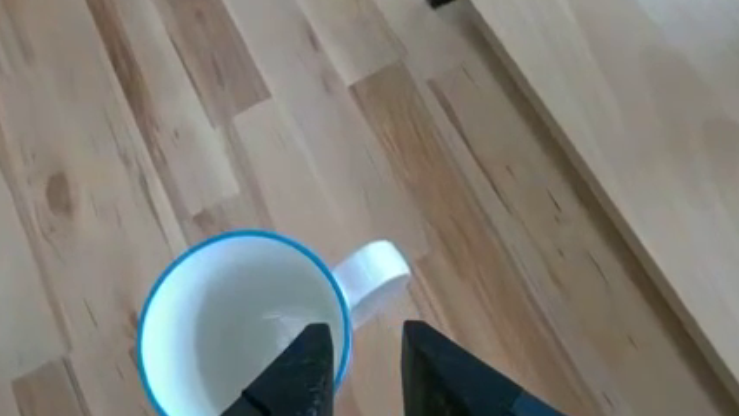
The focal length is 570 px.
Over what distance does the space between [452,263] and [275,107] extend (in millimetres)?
149

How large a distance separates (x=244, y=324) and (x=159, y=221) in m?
0.108

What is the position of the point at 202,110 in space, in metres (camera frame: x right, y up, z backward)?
(-0.109, 0.063, -0.364)

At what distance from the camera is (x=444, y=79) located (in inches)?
14.15

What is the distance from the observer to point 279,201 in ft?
1.117

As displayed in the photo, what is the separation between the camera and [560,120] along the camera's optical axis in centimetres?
29.7

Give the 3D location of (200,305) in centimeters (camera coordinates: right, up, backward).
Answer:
(-7.4, -4.3, -23.9)

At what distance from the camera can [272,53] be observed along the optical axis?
374 millimetres

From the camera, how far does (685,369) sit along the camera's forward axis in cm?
29.7

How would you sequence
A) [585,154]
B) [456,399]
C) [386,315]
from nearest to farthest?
[456,399] → [585,154] → [386,315]

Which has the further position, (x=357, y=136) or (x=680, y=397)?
(x=357, y=136)

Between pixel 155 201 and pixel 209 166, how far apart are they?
0.133 ft

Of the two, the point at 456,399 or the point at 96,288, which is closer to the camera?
the point at 456,399

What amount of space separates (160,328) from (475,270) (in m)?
0.175

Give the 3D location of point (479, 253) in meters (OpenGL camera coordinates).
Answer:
(0.061, -0.026, -0.323)

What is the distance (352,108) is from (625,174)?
15.9 cm

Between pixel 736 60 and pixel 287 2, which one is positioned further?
pixel 287 2

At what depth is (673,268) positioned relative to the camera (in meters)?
0.269

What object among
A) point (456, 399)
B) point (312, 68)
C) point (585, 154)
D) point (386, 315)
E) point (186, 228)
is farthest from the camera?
point (312, 68)

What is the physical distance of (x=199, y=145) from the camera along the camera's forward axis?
0.356m

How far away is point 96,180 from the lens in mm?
353

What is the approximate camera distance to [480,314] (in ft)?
1.023

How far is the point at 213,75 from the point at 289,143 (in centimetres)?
7.4
